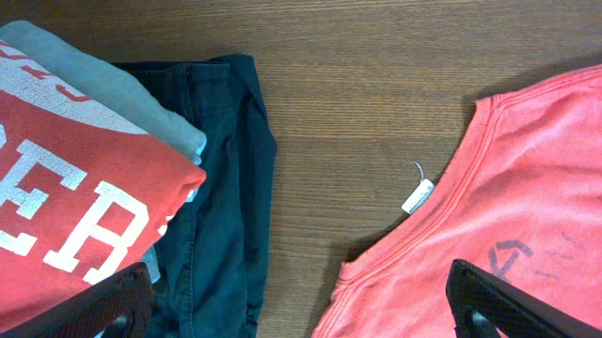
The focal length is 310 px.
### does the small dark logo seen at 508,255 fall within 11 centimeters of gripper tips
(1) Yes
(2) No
(2)

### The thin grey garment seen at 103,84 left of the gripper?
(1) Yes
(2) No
(1)

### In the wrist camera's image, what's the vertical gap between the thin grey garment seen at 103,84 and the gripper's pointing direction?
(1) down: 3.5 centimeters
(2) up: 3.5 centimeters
(2)

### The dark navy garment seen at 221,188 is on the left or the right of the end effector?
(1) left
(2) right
(1)

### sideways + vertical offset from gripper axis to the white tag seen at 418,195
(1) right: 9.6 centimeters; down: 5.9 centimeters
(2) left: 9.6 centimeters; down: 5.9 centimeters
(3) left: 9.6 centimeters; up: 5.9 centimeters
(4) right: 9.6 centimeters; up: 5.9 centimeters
(1)

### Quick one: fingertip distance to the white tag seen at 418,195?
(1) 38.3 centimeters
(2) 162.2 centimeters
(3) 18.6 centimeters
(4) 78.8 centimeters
(3)

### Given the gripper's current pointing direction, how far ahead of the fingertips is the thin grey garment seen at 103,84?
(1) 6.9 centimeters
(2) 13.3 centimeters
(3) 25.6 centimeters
(2)

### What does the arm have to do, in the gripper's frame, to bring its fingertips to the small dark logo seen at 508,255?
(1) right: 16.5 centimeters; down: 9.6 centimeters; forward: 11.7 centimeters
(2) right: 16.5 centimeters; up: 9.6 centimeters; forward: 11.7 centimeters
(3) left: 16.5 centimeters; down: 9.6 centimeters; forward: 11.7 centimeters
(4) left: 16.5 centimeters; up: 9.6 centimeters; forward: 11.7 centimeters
(1)

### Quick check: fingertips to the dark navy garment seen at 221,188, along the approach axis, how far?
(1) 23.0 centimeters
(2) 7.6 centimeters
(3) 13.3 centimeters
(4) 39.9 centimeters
(3)

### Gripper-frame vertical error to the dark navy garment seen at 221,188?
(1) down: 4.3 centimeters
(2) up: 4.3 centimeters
(1)

